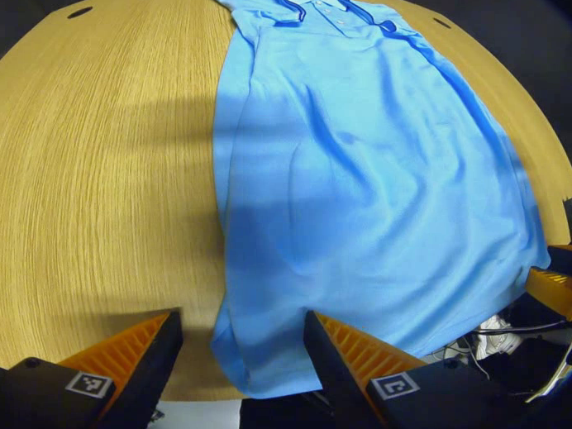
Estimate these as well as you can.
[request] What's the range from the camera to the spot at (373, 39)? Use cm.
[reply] Roughly 27.5cm
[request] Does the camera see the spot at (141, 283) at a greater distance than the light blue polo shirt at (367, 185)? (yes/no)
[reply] No
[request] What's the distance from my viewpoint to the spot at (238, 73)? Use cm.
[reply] Roughly 20.6cm
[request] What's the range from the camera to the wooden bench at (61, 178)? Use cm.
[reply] Roughly 14.5cm
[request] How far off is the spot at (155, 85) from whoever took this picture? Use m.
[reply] Roughly 0.188m
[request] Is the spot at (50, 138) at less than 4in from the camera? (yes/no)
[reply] No
